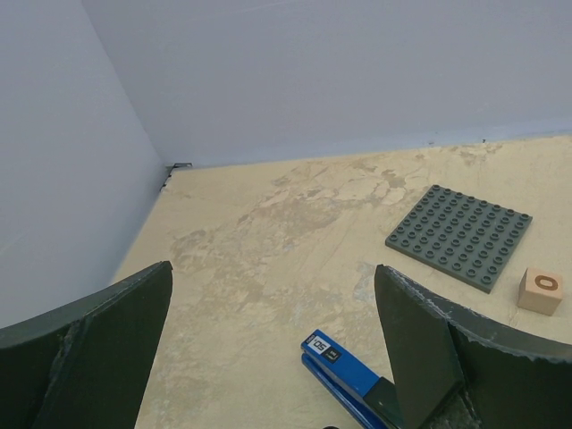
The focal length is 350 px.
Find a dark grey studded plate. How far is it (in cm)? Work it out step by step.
Pixel: (466, 236)
Endpoints: (413, 209), (510, 255)
Span in pixels = √((510 - 413)² + (255 - 209)²) = 107 px
Real span ≈ 12.4 cm
Depth = focal length · real span / span in pixels = 350 · 12.4 / 107 = 40.6 cm
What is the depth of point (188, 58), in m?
0.559
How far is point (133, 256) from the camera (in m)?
0.516
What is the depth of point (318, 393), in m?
0.327
